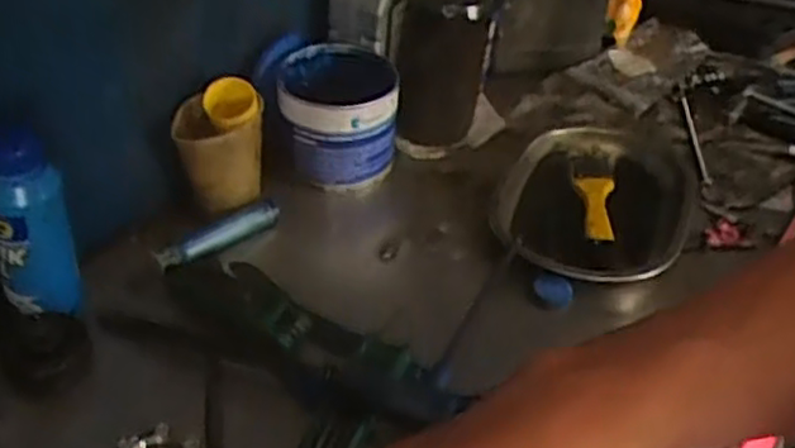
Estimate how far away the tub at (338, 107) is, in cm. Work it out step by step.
Endpoints: (337, 43), (337, 190)
True size ≈ 12.9 cm
Size in pixels = 190 - 43 = 147 px
Focal length ≈ 840 px
Depth = focal length · true size / size in pixels = 840 · 12.9 / 147 = 73.7 cm
